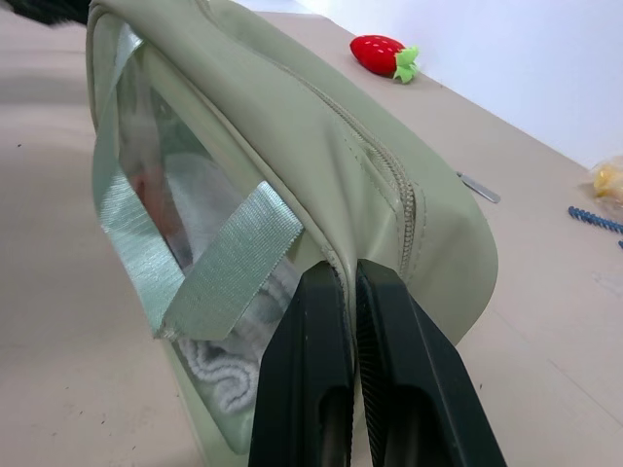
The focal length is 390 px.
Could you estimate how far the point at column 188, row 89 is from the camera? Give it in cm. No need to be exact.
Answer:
About 14 cm.
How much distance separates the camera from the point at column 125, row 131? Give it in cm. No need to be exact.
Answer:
About 20 cm.
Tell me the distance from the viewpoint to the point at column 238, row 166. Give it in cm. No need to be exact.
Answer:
About 12 cm.
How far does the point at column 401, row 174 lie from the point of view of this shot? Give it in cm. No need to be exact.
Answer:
About 11 cm.
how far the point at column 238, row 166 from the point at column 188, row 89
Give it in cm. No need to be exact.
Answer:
About 4 cm.
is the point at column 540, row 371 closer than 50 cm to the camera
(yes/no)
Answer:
Yes.
